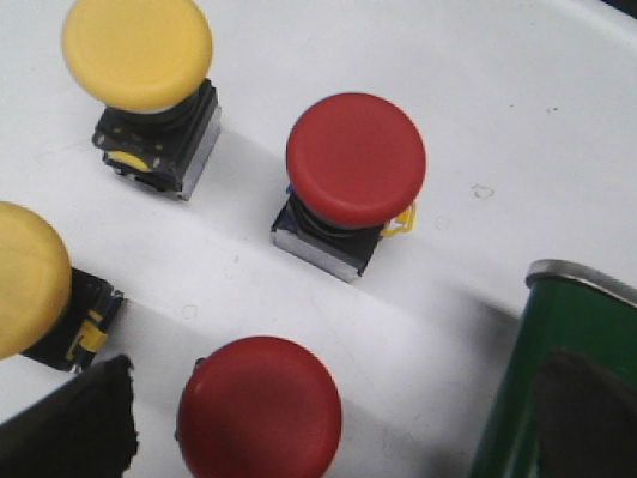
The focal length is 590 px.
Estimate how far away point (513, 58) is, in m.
0.26
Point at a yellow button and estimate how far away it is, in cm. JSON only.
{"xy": [12, 268], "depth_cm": 13.6}
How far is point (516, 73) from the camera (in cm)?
26.1
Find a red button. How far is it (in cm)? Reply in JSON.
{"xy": [355, 149], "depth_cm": 15.7}
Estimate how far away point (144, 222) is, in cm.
21.8
